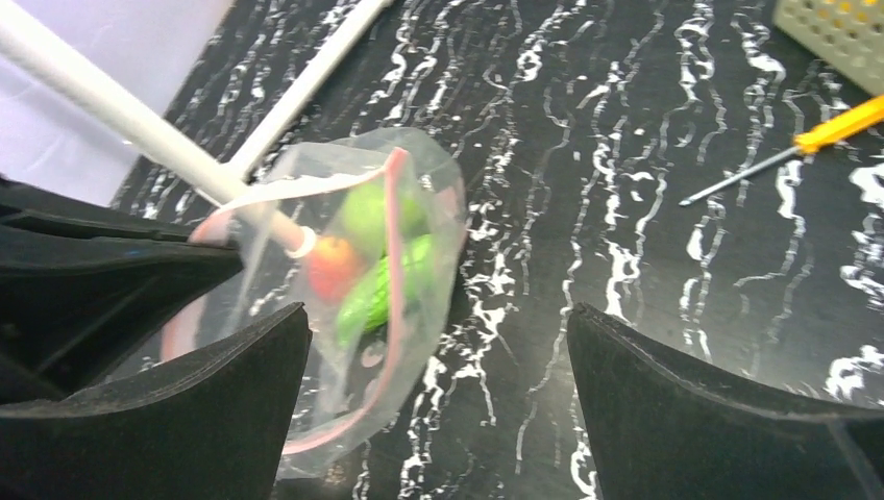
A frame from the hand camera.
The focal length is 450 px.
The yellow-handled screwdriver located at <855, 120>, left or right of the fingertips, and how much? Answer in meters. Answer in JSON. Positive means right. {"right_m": 0.320}
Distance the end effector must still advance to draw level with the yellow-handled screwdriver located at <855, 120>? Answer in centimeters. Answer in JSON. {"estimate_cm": 21.3}
